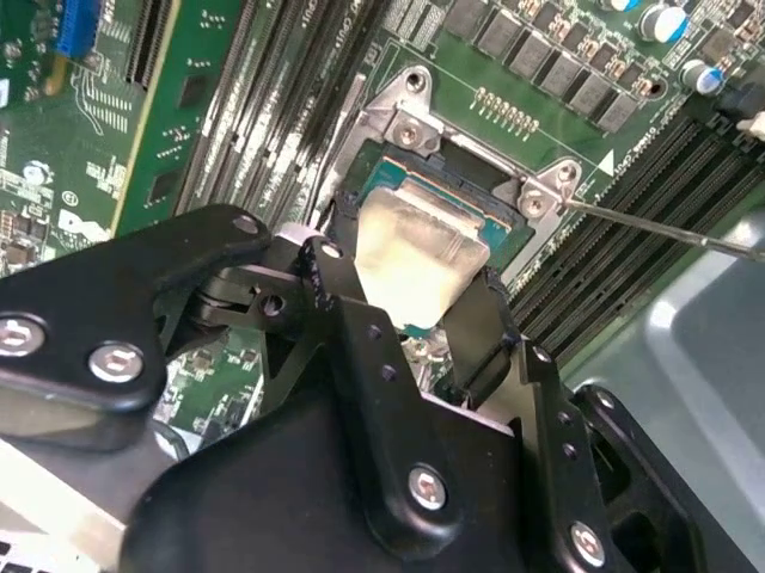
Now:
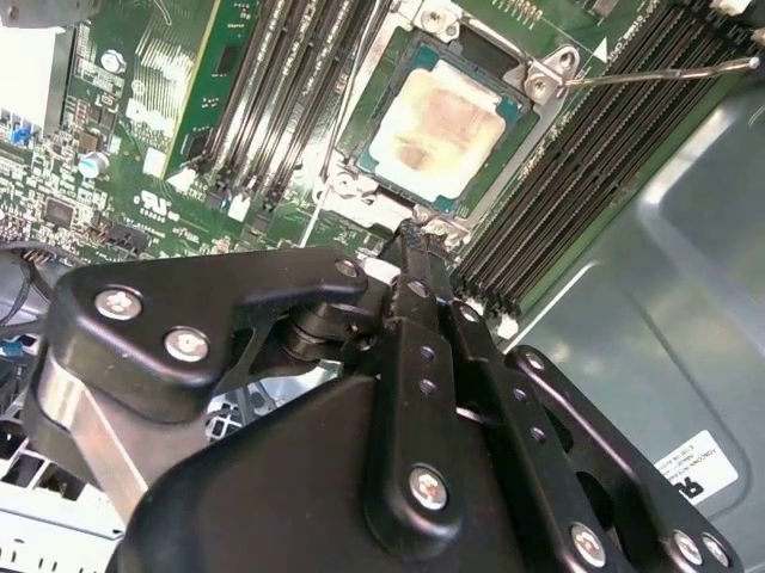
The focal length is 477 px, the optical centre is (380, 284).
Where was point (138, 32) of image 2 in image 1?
[64, 142]
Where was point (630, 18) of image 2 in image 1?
[642, 130]
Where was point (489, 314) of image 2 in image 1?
hidden
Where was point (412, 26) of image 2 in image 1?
[383, 140]
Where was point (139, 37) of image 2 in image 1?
[66, 147]
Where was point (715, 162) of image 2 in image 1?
[738, 289]
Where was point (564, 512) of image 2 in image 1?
on the gripper
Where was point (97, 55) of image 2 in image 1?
[19, 165]
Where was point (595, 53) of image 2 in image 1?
[600, 165]
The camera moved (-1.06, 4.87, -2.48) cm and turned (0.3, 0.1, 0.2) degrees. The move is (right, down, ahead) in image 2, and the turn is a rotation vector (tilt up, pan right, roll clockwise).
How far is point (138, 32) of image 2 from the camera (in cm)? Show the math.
Match in image 1: (64, 142)
Lens distortion: small
Corrected for the turn = (64, 142) rotated by (-0.3, -0.1, -0.2) degrees = (63, 146)
Parallax in y = 146 - 32 = 114 px
Pixels from centre = 146 - 284 = -138 px
Depth = (focal length × move down - pixels from centre × move ahead) / parallax = (477 × 4.87 - (-138) × (-2.48)) / 114 = (2322.99 - 342.24) / 114 = 1980.75 / 114 = 17.4 cm
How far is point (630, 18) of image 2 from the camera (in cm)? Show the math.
Match in image 1: (642, 130)
Lens distortion: small
Corrected for the turn = (642, 130) rotated by (-0.3, -0.1, -0.2) degrees = (640, 132)
Parallax in y = 132 - 18 = 114 px
Pixels from centre = 132 - 284 = -152 px
Depth = (focal length × move down - pixels from centre × move ahead) / parallax = (477 × 4.87 - (-152) × (-2.48)) / 114 = (2322.99 - 376.96) / 114 = 1946.03 / 114 = 17.1 cm
